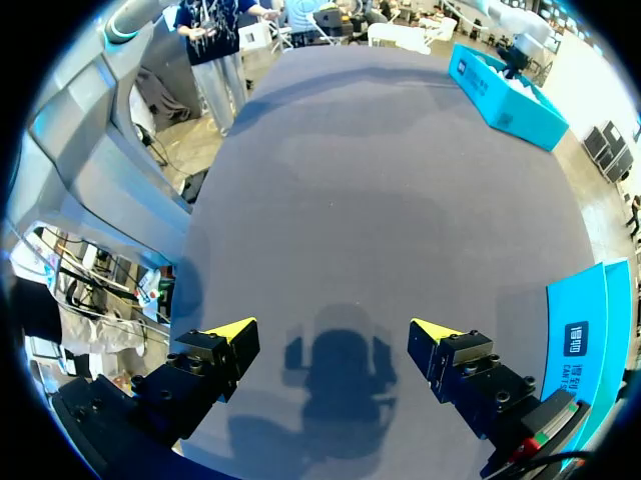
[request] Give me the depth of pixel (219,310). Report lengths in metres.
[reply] It's 0.254 m away.
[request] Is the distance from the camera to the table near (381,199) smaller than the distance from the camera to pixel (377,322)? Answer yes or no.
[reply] No
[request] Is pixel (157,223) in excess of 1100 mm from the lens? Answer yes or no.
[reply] No
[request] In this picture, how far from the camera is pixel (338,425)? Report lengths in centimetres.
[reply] Approximately 19.3 cm.
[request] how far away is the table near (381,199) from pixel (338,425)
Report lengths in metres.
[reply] It comes to 0.320 m.
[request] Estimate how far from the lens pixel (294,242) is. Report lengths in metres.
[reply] I'd say 0.284 m.
